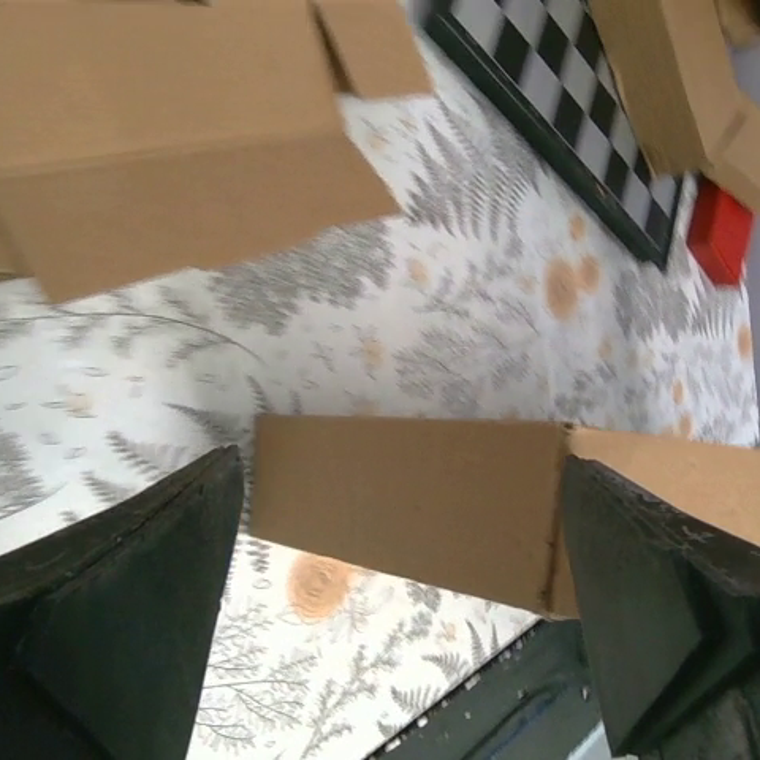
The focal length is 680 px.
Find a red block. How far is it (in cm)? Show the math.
Pixel: (722, 220)
Opposite edges: (710, 279), (727, 194)
Size in the image = sqrt((727 - 710)^2 + (279 - 194)^2) = 87 px
True size: about 8.5 cm
Depth = focal length * true size / size in the image = 680 * 8.5 / 87 = 66.4 cm
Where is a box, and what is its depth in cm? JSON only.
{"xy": [415, 497], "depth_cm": 25.7}
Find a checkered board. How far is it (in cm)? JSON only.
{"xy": [523, 46], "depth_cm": 45.6}
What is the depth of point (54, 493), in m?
0.278
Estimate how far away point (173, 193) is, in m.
0.281
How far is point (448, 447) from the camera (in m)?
0.245
